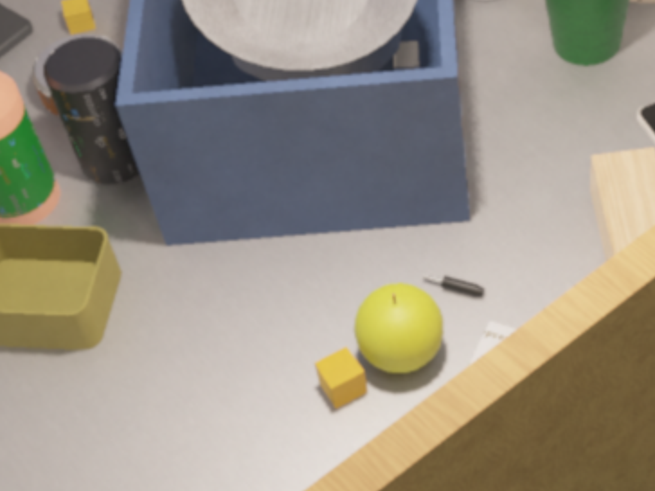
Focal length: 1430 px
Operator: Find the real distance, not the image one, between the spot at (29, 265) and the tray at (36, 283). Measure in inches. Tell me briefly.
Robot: The distance from the spot at (29, 265) to the tray at (36, 283) is 0.9 in.
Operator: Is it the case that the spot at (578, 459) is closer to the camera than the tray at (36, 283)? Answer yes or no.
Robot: yes
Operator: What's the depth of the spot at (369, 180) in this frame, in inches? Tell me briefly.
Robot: Along the camera's viewing axis, the spot at (369, 180) is 46.0 in out.
